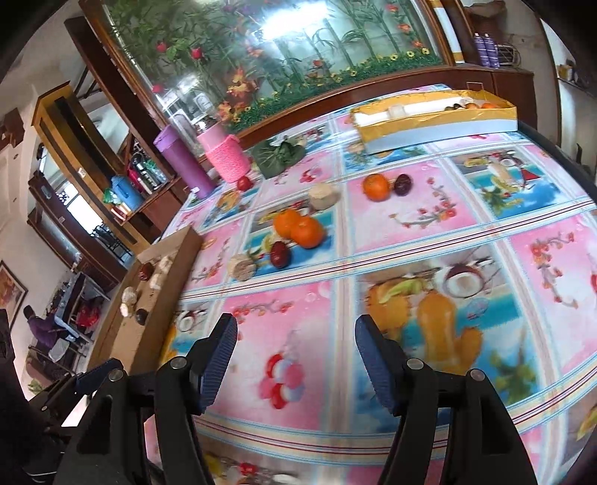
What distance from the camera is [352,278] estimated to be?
0.623ft

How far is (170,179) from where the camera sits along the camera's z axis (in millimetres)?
1487

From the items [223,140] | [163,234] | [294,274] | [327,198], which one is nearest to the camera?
[294,274]

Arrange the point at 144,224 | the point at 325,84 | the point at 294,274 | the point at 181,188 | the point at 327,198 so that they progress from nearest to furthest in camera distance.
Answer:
the point at 294,274, the point at 327,198, the point at 325,84, the point at 181,188, the point at 144,224

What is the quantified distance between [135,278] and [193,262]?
200mm

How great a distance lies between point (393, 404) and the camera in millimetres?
61

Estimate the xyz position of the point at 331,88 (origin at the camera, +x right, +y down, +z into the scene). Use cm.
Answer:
(20.4, -94.8, 102.0)

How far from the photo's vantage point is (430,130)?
25.1cm

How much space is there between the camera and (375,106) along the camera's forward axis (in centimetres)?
38.5

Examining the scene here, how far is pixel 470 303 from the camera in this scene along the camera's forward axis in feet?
0.407

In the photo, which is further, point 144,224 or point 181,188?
point 144,224

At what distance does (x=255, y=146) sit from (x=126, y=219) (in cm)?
191.9

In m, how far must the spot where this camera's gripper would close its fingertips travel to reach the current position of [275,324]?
0.072

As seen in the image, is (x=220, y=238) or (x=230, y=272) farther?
(x=220, y=238)

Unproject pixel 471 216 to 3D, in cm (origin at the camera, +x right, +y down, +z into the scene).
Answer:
(16.5, -3.8, 16.5)

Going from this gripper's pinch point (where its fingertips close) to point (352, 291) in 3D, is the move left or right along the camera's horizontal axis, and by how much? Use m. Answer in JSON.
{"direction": "right", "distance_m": 0.046}

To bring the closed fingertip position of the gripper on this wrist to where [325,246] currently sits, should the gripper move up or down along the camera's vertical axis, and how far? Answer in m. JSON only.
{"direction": "up", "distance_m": 0.047}

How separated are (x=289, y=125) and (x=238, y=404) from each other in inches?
52.91

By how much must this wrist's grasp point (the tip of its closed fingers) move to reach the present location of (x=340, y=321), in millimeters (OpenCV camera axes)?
(34, 12, 39)

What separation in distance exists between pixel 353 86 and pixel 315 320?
1269 mm

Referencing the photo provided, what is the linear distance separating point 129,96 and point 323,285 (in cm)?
196.1

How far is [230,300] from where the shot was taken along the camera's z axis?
243mm

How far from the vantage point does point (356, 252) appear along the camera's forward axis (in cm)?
20.7

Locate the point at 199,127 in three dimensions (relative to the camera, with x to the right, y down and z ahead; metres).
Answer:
(-0.217, -0.296, 0.426)

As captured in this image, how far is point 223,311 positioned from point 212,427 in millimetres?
125

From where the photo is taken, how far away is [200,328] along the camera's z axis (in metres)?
0.236
